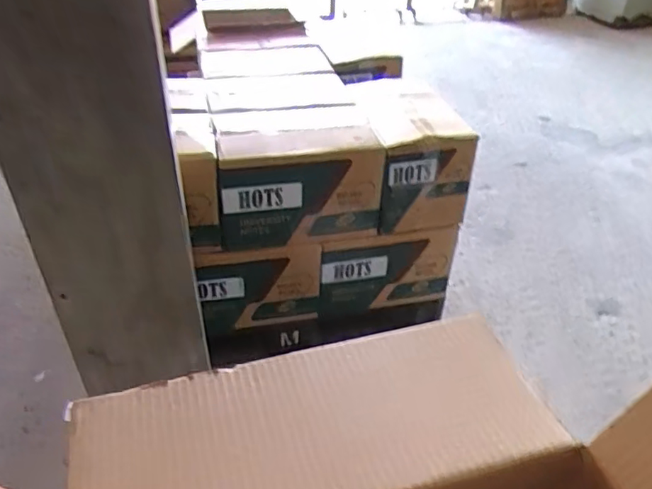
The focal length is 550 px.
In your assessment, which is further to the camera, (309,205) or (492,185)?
(492,185)

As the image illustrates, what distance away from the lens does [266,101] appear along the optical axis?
5.719ft

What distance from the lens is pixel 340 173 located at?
146.2 cm

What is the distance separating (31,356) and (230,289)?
0.741 m

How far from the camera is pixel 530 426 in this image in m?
0.471

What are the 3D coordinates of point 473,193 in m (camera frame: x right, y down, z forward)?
(0.694, -0.241, 2.568)

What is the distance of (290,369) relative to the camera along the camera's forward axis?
0.525 meters

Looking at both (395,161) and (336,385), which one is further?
(395,161)

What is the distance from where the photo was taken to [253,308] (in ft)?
5.505

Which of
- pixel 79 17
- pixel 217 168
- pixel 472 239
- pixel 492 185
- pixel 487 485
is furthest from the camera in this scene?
pixel 492 185

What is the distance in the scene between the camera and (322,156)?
142.0cm

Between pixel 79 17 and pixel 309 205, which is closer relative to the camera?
pixel 79 17

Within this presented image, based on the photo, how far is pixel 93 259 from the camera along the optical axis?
106.9 centimetres

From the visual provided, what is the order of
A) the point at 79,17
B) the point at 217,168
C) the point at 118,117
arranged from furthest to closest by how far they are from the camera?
the point at 217,168
the point at 118,117
the point at 79,17

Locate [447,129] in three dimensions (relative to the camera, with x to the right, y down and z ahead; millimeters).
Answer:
(338, -320, 1522)

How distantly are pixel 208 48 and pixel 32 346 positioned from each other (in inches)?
47.54

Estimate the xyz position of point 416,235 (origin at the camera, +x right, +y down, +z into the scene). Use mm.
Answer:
(274, -27, 1661)

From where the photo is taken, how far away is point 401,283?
175.5 centimetres

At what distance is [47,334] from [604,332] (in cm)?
189.4

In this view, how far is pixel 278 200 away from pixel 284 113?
0.277m

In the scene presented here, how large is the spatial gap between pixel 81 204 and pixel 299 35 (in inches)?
54.31

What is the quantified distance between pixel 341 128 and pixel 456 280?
0.839 meters

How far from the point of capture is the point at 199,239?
4.881ft
